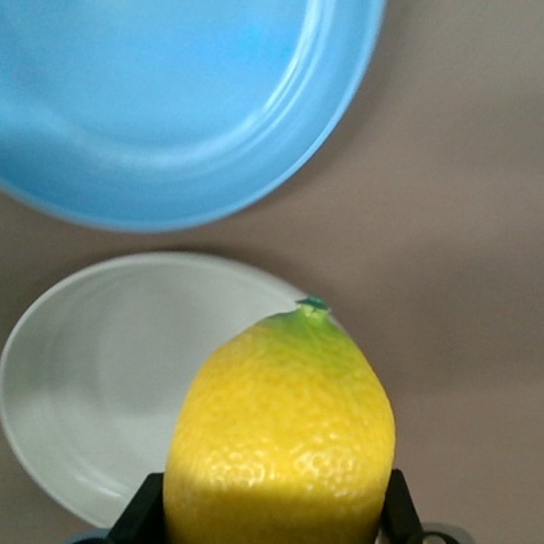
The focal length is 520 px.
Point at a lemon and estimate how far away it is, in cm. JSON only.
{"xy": [284, 447], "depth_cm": 12.4}
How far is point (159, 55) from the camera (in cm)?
21.2
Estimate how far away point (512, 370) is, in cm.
29.0
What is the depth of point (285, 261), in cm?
26.2
